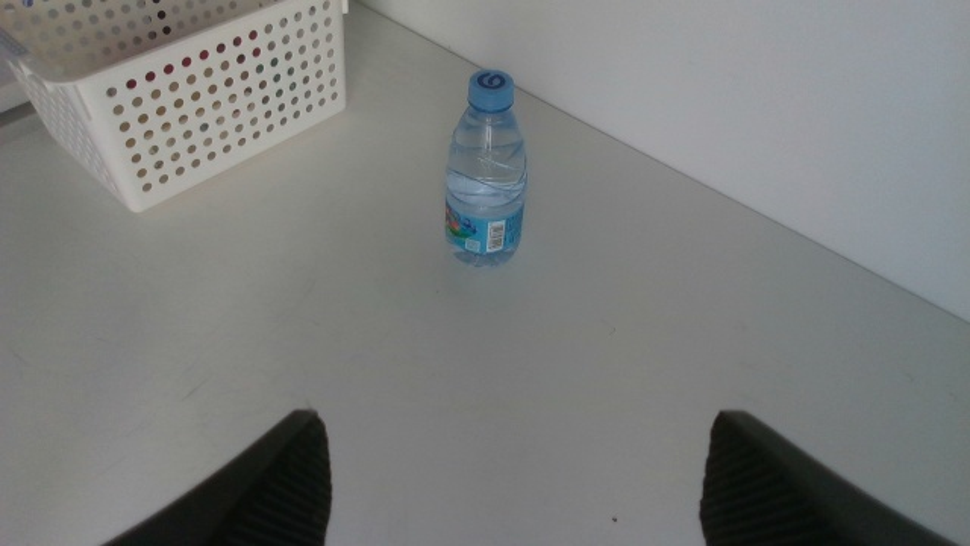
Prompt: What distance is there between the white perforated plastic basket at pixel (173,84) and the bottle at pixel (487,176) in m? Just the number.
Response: 0.259

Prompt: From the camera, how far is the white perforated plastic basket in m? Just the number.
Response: 0.539

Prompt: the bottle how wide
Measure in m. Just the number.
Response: 0.060

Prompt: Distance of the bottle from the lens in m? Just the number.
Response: 0.509

